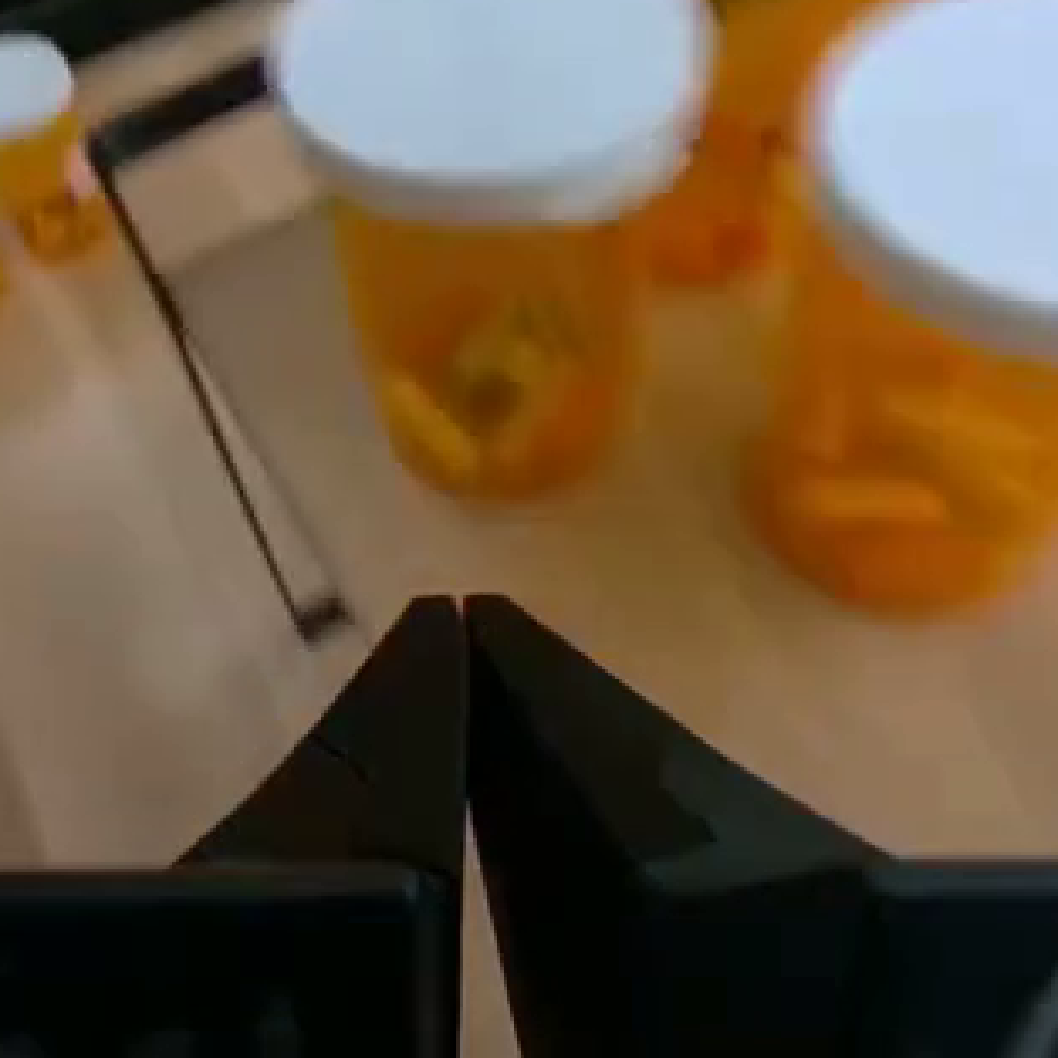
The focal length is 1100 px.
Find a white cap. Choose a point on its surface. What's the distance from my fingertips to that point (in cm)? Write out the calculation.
Where the fingertips would meet: pixel (476, 634), depth ≈ 10.9 cm
White cap: pixel (488, 59), depth ≈ 11.3 cm
Ahead = object depth − fingertip depth = 11.3 − 10.9 = 0.4 cm
Right of the fingertips ≈ 0.2 cm
Down from the fingertips ≈ -5.9 cm
Straight-line distance = √(ahead² + right² + down²) = √(0.4² + 0.2² + (-5.9)²) = 5.9 cm
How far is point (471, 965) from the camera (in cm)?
25.8
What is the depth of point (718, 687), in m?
0.137
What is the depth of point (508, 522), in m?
0.154
